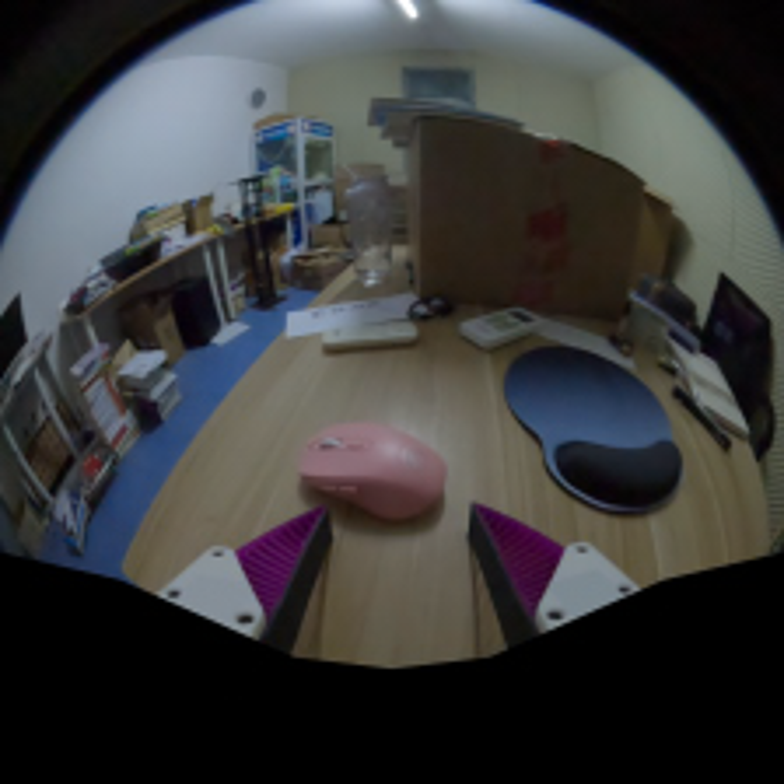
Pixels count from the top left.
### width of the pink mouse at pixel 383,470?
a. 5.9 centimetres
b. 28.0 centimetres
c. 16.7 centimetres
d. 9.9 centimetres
a. 5.9 centimetres

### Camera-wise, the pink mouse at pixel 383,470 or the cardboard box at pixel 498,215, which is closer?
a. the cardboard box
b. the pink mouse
b. the pink mouse

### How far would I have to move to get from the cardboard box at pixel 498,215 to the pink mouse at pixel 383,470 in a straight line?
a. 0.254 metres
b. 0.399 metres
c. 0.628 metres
b. 0.399 metres

